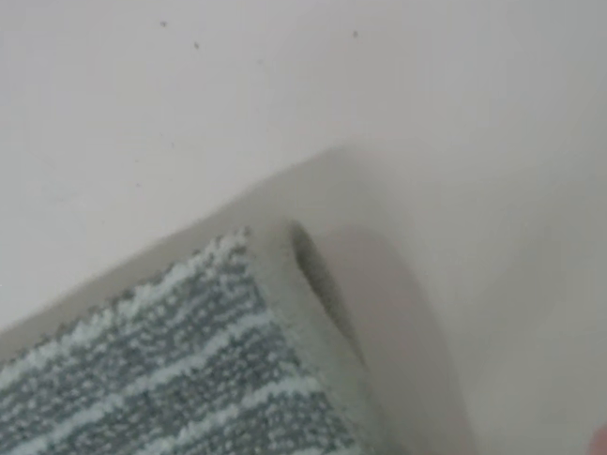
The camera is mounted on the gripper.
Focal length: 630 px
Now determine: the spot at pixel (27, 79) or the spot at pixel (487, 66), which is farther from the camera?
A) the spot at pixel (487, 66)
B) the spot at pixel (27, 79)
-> B) the spot at pixel (27, 79)
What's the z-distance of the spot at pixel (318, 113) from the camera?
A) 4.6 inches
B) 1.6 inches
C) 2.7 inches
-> A) 4.6 inches
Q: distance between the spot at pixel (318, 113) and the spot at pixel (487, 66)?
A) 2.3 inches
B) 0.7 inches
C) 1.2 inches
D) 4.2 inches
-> C) 1.2 inches
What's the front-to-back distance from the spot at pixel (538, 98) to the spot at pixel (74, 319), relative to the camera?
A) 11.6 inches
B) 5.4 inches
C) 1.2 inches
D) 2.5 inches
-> C) 1.2 inches
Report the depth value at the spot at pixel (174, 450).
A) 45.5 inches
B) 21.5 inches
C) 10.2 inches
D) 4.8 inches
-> D) 4.8 inches
